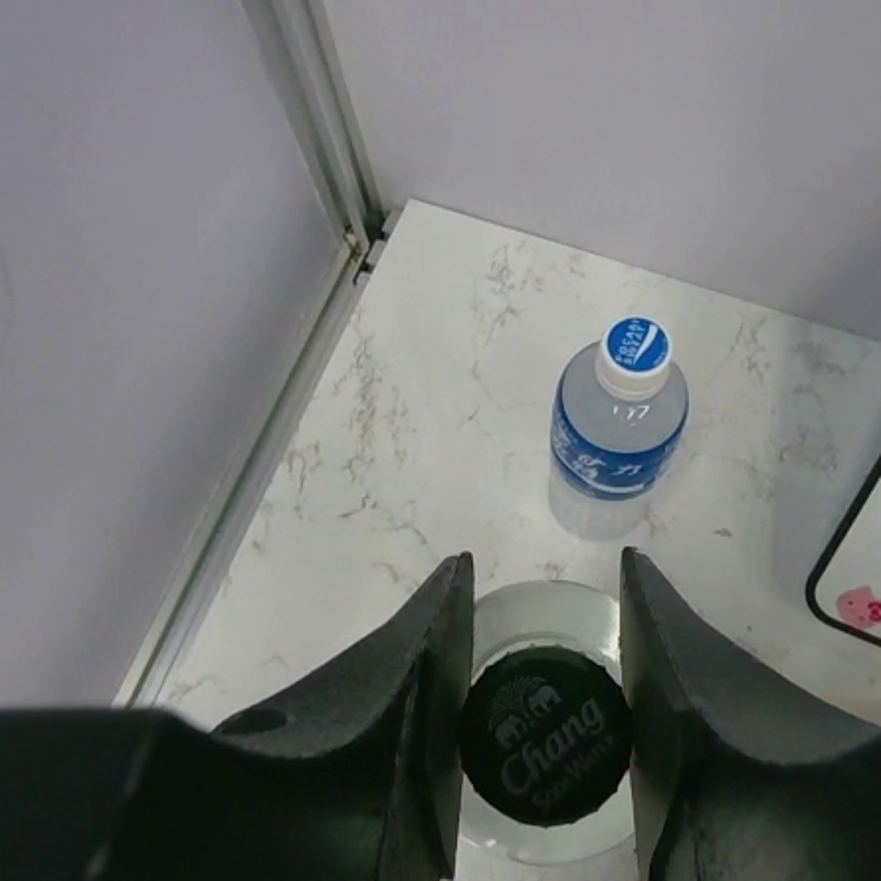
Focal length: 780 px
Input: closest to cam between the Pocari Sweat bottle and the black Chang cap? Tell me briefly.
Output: The black Chang cap is in front.
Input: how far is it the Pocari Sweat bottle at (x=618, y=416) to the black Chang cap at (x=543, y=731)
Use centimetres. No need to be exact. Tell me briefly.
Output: Just about 24 cm.
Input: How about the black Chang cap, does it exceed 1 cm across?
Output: yes
